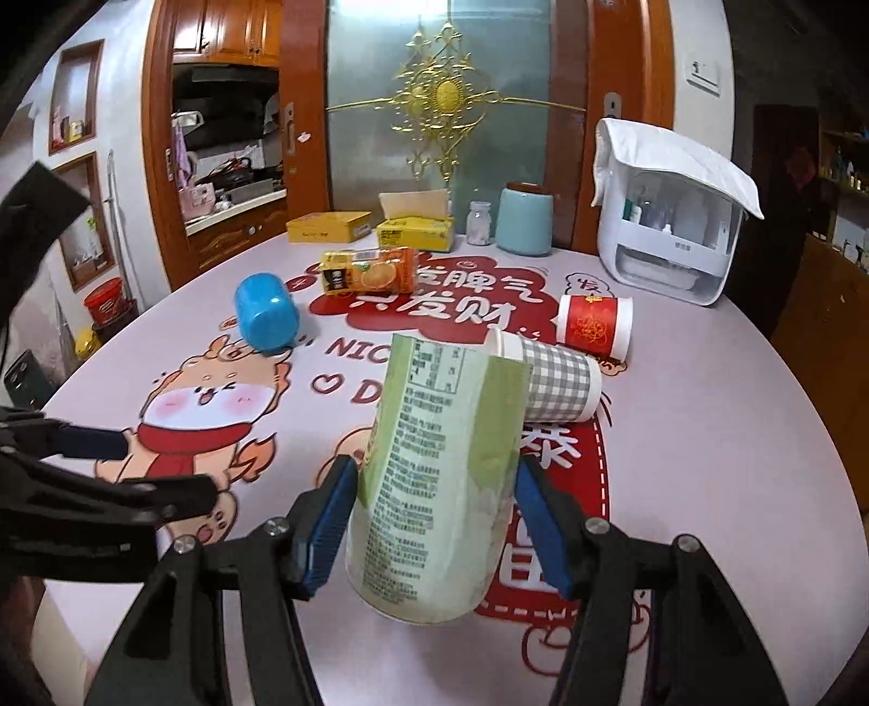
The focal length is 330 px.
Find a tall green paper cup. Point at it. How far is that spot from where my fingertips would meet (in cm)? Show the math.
Where the fingertips would meet: pixel (438, 465), depth ≈ 12.9 cm
Tall green paper cup: pixel (443, 479), depth ≈ 9.6 cm
Forward = object depth − fingertip depth = 9.6 − 12.9 = -3.3 cm
Right of the fingertips ≈ 0.1 cm
Down from the fingertips ≈ -0.5 cm
Straight-line distance = √(forward² + right² + down²) = √((-3.3)² + 0.1² + (-0.5)²) = 3.3 cm
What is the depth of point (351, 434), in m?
0.246
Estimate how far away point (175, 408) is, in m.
0.255
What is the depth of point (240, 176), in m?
1.333
